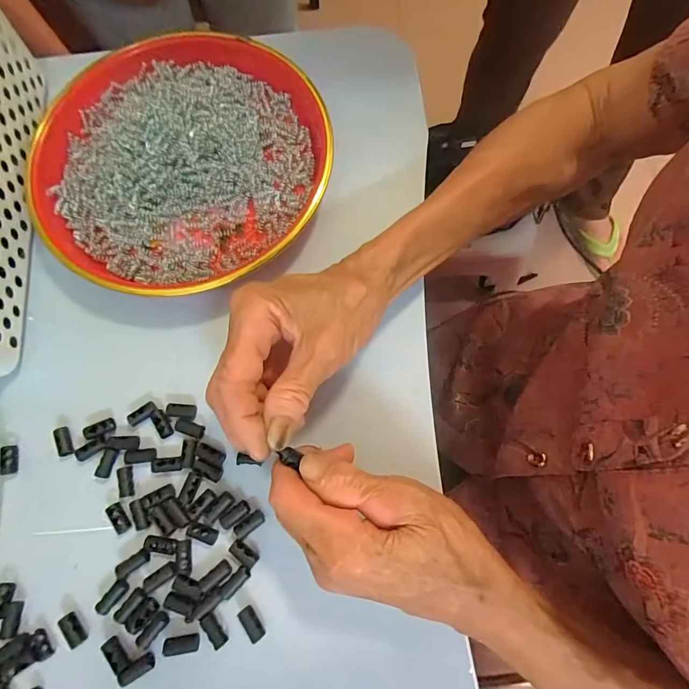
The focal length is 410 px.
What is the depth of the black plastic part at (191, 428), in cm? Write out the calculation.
Edge pixels: (175, 423), (204, 433)
Physical size ≈ 2.0 cm
Size in the image = √((204 − 175)² + (433 − 423)²) = 31 px
Distance from the camera = focal length × physical size / size in the image = 410 × 2.0 / 31 = 26.5 cm
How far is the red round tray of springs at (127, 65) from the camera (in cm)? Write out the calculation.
Edge pixels: (27, 164), (333, 164)
Physical size ≈ 22.8 cm
Size in the image = 333 − 27 = 306 px
Distance from the camera = focal length × physical size / size in the image = 410 × 22.8 / 306 = 30.5 cm
